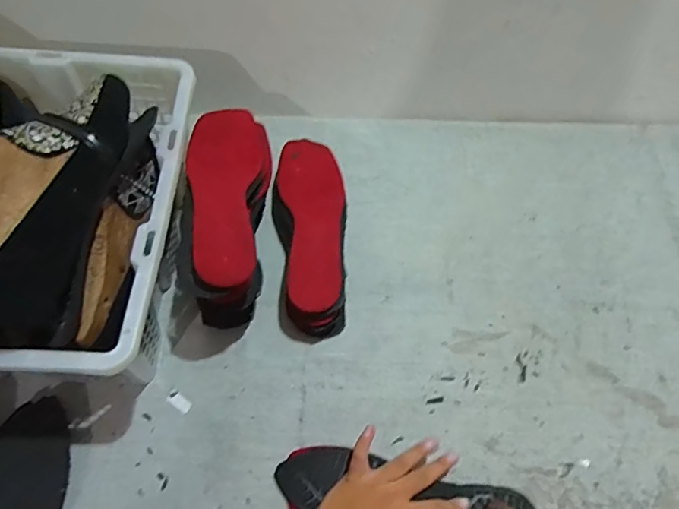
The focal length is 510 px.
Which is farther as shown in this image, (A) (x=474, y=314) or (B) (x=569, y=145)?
(B) (x=569, y=145)

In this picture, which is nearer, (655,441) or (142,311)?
(142,311)

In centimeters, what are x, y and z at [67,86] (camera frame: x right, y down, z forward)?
(-31.0, -19.2, 58.4)

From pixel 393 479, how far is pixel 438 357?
0.529 feet

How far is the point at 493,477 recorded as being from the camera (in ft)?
1.75

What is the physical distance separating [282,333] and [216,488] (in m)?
0.17

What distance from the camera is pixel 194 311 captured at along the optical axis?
0.61 m

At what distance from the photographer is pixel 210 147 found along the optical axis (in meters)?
0.59

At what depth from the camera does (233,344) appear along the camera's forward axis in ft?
1.91

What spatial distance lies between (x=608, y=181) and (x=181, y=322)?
607mm

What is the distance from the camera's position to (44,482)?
48.9 centimetres

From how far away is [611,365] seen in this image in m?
0.60

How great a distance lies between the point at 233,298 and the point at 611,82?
58.0 centimetres

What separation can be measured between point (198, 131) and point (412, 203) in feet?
0.94

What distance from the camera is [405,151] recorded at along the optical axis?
73.3 centimetres

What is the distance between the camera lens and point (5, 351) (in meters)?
0.40

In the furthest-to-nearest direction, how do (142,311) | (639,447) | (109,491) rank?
(639,447) > (109,491) > (142,311)

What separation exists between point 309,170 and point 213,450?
1.107 ft

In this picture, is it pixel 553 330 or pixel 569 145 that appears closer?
pixel 553 330

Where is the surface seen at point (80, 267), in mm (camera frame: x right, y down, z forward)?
(-213, 11, 420)

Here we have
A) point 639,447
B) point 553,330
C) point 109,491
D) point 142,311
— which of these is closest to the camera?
point 142,311

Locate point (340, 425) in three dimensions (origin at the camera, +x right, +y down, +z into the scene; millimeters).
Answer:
(1, 182, 548)

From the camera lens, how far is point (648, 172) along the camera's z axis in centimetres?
73.5
